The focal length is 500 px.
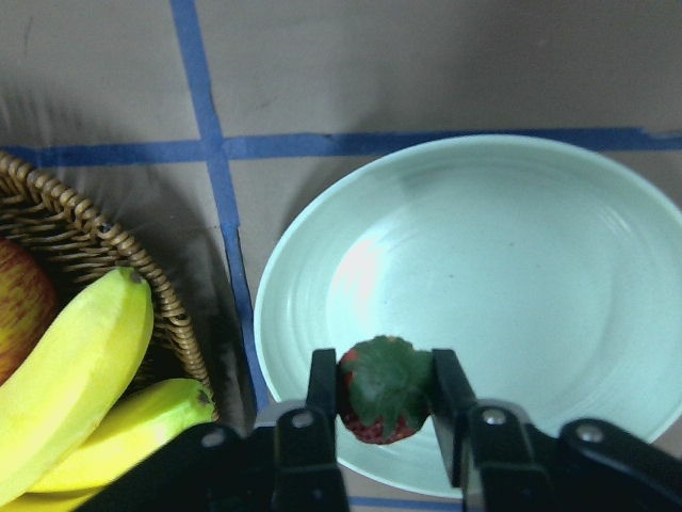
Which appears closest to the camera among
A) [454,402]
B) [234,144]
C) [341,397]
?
[454,402]

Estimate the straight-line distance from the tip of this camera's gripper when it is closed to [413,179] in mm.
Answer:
76

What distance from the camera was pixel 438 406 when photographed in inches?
5.46

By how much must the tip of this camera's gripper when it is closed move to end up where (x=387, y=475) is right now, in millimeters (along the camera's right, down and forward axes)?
(9, 79, 106)

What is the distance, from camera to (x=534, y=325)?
23.1cm

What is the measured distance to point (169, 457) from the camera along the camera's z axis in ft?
0.321

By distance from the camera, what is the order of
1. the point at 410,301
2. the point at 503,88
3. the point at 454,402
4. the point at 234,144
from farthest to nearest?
the point at 410,301, the point at 234,144, the point at 503,88, the point at 454,402

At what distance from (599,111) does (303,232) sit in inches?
4.83

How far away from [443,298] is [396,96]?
0.092 metres

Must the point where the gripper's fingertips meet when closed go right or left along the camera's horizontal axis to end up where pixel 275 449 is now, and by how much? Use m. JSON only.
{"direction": "left", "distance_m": 0.026}

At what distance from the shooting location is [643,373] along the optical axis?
22.8cm

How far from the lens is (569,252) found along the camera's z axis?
211 mm

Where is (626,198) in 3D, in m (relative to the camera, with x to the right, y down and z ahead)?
(0.104, -0.021, 0.186)

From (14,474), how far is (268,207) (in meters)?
0.145

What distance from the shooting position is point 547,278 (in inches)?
8.61

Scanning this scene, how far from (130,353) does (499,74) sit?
17.5cm

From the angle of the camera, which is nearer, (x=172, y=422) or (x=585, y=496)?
(x=585, y=496)

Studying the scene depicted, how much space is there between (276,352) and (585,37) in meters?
0.180

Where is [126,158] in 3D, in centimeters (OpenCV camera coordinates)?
(-9.7, -4.2, 21.7)

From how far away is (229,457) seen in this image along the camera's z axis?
0.102 metres

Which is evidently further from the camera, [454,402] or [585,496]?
[454,402]

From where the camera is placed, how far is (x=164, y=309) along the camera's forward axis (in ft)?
0.680

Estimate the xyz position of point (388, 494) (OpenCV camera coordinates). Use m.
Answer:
(0.025, 0.151, 0.315)

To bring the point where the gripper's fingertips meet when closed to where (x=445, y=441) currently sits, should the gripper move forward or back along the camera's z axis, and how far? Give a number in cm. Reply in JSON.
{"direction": "back", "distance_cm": 3.1}

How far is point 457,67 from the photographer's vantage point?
18.7 cm
